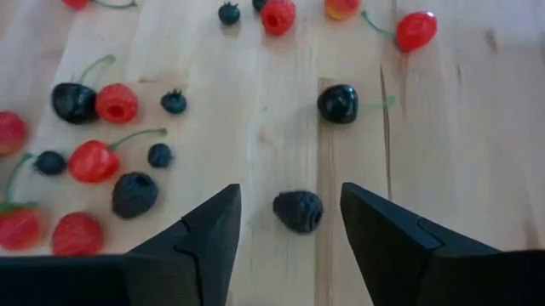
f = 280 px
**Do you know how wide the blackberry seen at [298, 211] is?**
around 2.6 centimeters

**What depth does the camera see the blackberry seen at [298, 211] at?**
around 14.4 centimeters

